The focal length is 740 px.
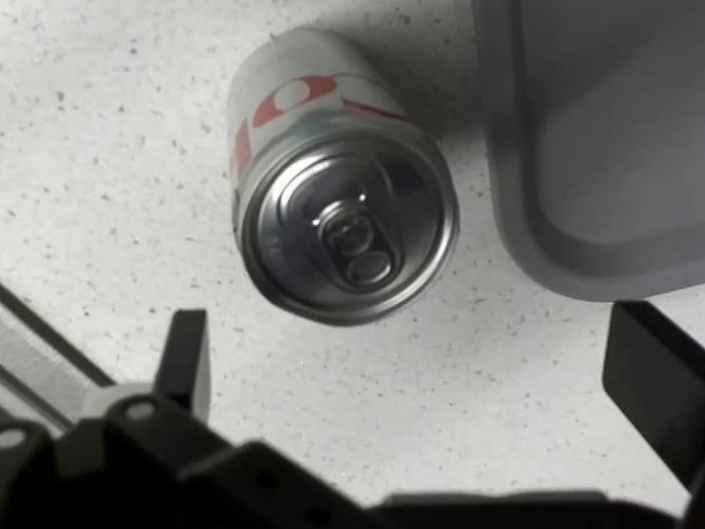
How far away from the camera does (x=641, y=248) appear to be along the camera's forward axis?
32.3 centimetres

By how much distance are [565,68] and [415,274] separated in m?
0.135

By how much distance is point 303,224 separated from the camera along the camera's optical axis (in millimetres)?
172

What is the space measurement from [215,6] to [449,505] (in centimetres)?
19.8

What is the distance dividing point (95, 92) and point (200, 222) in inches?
2.43

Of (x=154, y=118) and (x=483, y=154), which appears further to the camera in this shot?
(x=483, y=154)

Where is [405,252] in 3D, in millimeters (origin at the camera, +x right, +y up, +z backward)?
(12, 3, -179)

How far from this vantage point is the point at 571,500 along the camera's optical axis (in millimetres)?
103

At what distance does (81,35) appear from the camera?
0.245 metres

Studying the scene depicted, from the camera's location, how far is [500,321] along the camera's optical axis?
33.1 cm

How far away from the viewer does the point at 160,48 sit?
9.85 inches

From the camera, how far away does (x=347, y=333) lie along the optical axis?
0.319m

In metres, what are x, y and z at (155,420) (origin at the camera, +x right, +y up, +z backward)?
(-0.030, -0.024, -0.112)

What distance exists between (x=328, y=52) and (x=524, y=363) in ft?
0.596

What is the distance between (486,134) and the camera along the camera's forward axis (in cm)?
28.4

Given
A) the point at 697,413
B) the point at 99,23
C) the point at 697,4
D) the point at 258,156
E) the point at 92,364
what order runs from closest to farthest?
the point at 697,413 → the point at 258,156 → the point at 99,23 → the point at 697,4 → the point at 92,364

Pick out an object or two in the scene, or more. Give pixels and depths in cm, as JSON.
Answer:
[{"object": "silver-white can", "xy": [339, 187], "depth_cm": 16.9}]

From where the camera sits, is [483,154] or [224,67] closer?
[224,67]
